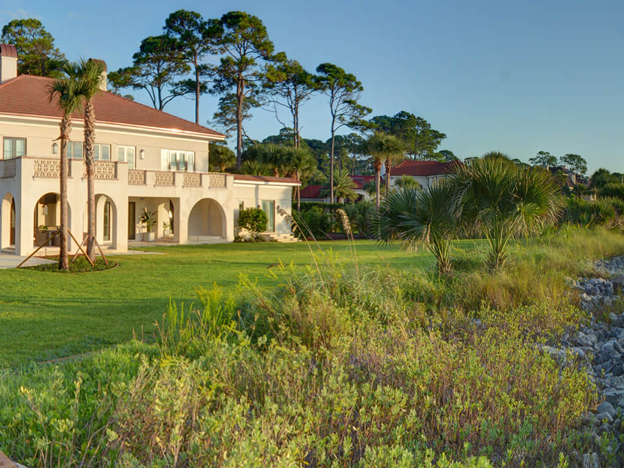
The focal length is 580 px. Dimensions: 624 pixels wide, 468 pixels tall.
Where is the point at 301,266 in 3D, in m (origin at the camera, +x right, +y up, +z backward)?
(-0.21, -0.68, -12.54)

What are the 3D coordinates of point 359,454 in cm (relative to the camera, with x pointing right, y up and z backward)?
(30, -135, -364)

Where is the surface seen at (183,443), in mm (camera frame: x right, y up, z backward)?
(-756, -1237, -3522)

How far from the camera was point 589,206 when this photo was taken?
31.1 meters

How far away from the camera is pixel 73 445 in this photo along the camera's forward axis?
3749 millimetres

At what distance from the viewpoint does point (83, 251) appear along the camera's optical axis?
66.5 feet

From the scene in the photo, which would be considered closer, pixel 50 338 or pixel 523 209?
pixel 50 338

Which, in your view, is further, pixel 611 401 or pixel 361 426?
pixel 611 401

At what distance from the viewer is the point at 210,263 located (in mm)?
20468

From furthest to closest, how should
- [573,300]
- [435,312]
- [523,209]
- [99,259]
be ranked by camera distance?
[99,259], [523,209], [573,300], [435,312]

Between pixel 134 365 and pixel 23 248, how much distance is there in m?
19.4

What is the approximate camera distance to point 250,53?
4171cm

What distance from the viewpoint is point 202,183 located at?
29037 millimetres

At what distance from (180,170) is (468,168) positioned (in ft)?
65.2

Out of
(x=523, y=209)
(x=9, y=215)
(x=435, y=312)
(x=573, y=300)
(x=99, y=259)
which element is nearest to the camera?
(x=435, y=312)

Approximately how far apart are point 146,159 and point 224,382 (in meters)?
27.2

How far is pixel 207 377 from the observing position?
4754 mm

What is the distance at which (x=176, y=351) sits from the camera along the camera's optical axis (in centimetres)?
590

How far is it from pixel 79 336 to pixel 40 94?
78.9ft

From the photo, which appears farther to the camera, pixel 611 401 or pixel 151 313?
pixel 151 313

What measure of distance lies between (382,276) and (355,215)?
86.1 feet

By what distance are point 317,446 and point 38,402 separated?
1.90 metres

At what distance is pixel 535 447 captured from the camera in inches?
149
